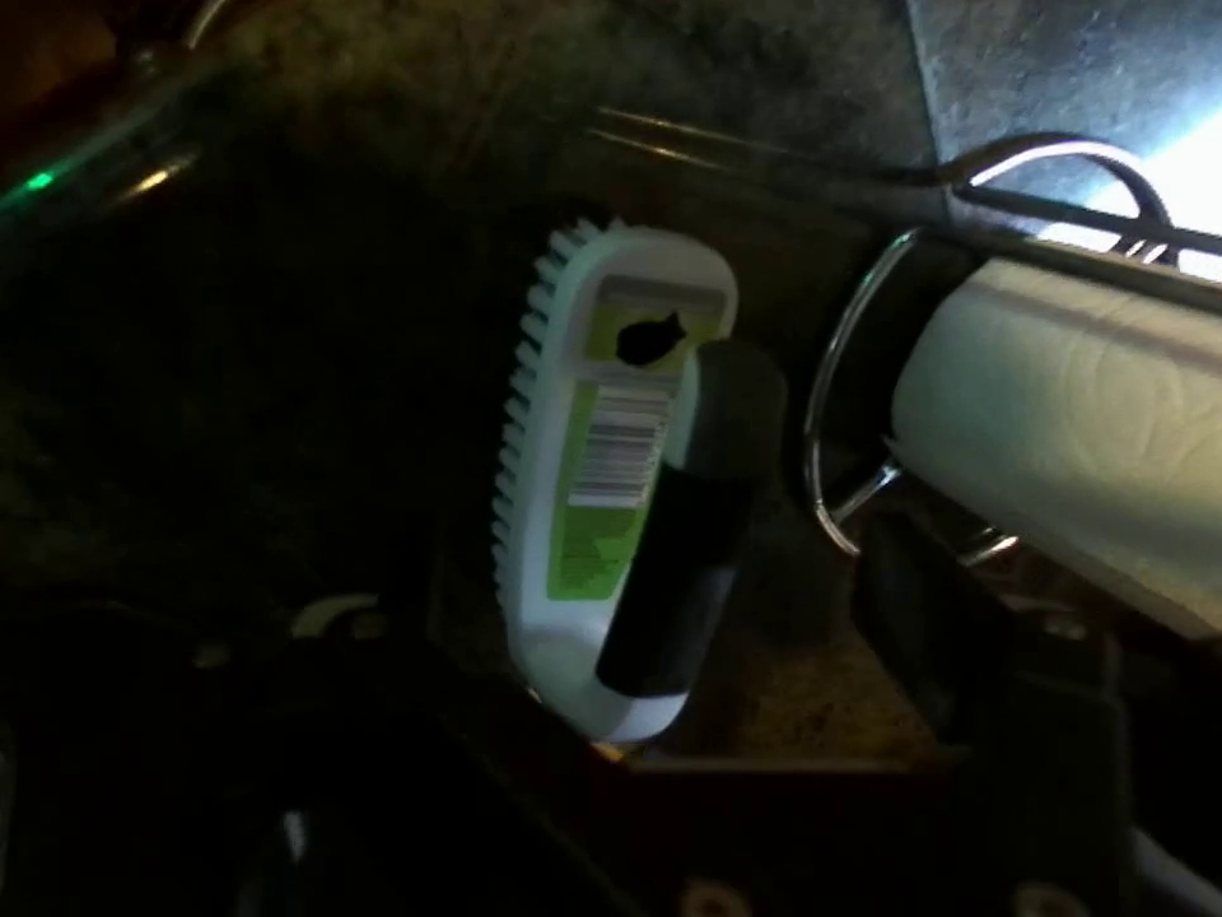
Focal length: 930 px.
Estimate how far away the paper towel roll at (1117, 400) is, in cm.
20.6
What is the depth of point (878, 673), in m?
0.312
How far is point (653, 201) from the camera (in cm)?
20.9
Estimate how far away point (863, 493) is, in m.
0.267
